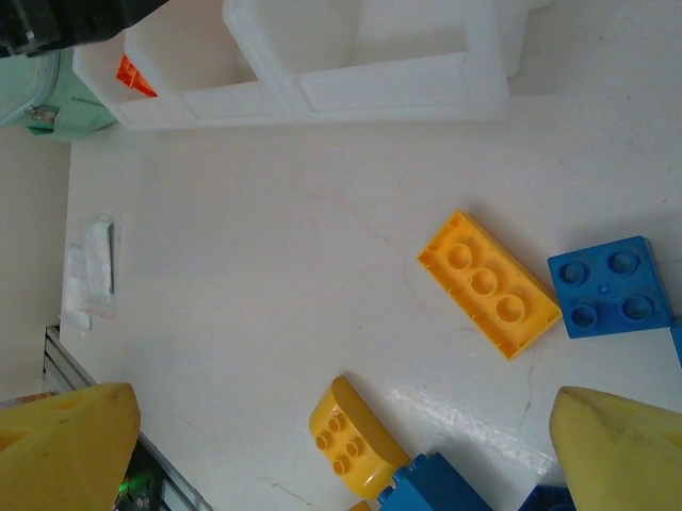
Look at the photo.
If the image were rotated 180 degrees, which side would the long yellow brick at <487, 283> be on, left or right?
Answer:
left
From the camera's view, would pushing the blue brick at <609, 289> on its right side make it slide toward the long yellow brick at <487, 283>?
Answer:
yes
